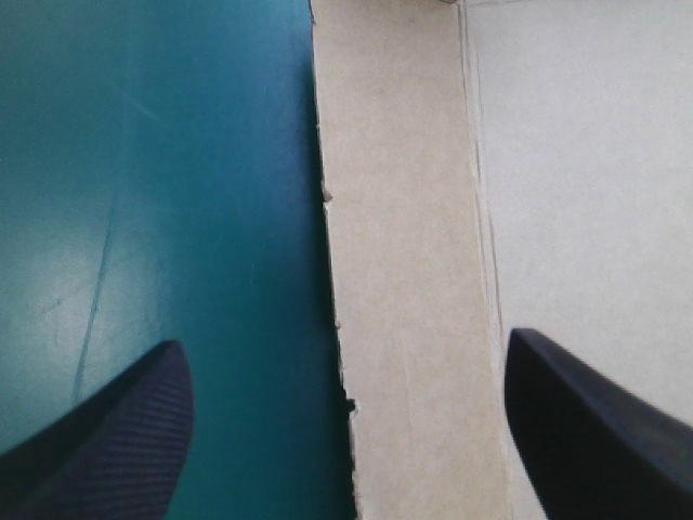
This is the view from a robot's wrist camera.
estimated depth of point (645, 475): 6.8 cm.
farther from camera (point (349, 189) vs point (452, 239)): Point (452, 239).
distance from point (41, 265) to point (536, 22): 27.3 cm.
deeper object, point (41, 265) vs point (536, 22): Point (536, 22).
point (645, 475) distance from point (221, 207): 23.2 cm.
